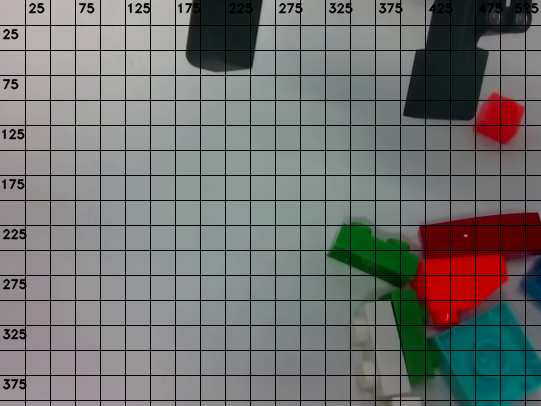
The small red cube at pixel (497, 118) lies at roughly 222 mm from the camera.
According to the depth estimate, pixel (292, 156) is 220 mm from the camera.
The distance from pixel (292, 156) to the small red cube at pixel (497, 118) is 87 mm.
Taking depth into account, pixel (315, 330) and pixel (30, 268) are 106 mm apart.
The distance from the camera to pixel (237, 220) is 208 mm.
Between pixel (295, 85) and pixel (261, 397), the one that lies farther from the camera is pixel (295, 85).
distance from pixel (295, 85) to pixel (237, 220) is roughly 68 mm
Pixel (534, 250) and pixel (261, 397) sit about 116 mm from each other.
